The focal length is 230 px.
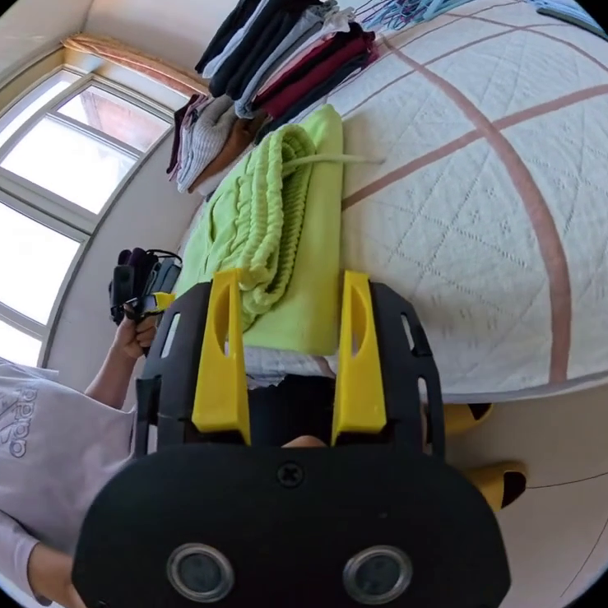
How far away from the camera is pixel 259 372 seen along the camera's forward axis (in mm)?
343

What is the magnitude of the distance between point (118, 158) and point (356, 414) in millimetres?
2426

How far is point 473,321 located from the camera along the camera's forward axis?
0.124 m

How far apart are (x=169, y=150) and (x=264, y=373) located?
208.7 centimetres

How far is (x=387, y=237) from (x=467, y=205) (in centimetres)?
6.4

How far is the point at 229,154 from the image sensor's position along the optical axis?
661 mm

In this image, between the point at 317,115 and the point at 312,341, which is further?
the point at 317,115

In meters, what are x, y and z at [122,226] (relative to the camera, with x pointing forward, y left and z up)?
(1.217, 1.242, 0.528)

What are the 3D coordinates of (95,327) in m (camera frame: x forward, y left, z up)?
(1.043, 1.274, -0.146)

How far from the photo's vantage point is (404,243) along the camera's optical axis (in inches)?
6.03

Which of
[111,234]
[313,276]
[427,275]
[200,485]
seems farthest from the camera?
[111,234]

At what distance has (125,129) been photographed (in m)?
1.367

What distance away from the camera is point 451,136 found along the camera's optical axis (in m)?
0.135

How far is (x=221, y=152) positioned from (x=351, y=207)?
711mm

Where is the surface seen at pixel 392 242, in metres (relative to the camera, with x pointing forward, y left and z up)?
(0.161, -0.066, 0.046)

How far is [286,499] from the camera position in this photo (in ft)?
0.131

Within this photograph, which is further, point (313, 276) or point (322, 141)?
point (322, 141)

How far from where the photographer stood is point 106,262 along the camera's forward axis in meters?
1.135

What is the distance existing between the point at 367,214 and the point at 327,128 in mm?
140

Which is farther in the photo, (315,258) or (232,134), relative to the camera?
(232,134)

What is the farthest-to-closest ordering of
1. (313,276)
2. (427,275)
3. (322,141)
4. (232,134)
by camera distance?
(232,134) → (322,141) → (313,276) → (427,275)

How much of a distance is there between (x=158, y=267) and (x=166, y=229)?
0.795m

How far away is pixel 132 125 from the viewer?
1419 millimetres
